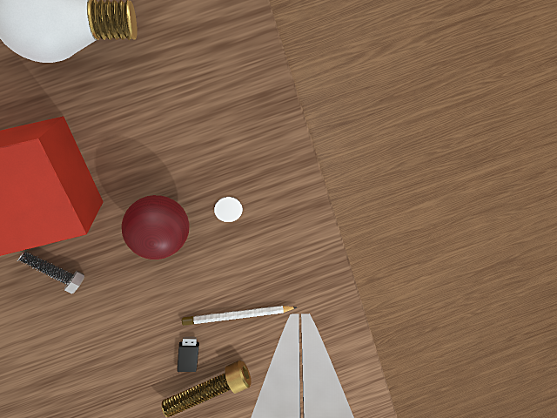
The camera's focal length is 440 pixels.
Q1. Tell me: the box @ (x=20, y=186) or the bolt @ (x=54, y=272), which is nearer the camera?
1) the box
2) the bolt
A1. 1) the box

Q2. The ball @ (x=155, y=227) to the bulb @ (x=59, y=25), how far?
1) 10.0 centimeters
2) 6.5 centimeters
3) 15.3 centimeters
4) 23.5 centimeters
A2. 3) 15.3 centimeters

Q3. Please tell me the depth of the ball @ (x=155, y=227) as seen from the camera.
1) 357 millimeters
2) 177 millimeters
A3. 1) 357 millimeters

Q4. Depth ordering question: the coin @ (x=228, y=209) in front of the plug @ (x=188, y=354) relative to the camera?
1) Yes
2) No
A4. 1) Yes

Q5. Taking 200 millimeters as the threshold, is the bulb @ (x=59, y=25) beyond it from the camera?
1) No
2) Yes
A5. 2) Yes

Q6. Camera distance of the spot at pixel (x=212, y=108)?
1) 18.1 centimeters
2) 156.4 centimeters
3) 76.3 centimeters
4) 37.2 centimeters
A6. 4) 37.2 centimeters

